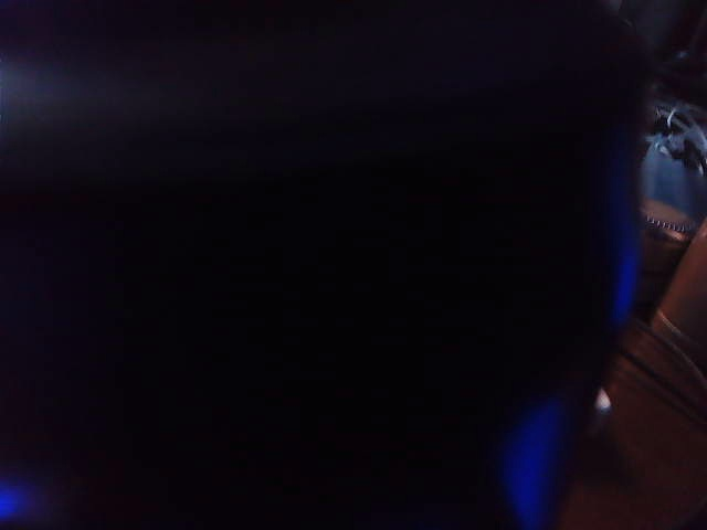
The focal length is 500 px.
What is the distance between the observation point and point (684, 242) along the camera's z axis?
37.4cm

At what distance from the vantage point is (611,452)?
0.290 meters

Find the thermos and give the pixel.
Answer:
(308,266)

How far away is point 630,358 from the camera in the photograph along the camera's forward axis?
1.174 ft

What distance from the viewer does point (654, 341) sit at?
37.6cm

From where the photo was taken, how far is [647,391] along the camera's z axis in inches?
13.14

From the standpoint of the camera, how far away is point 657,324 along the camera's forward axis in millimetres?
378
